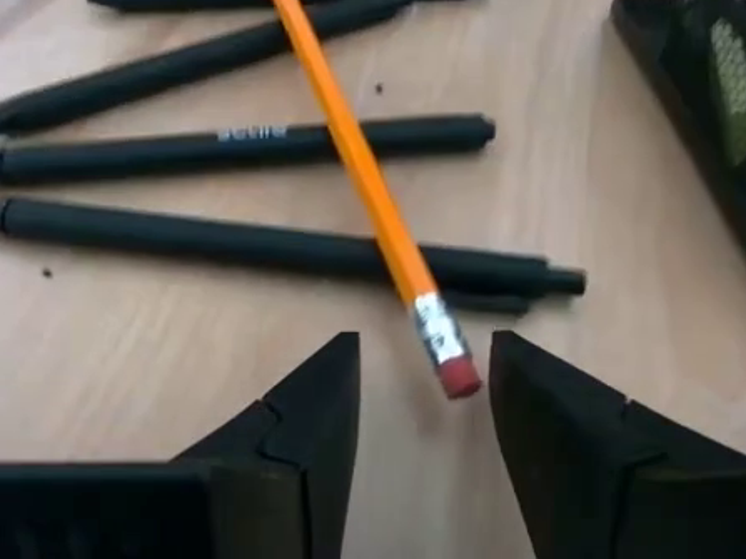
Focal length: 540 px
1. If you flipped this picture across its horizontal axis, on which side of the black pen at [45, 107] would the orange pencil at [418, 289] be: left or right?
right
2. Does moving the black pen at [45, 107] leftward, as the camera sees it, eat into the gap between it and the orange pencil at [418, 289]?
no
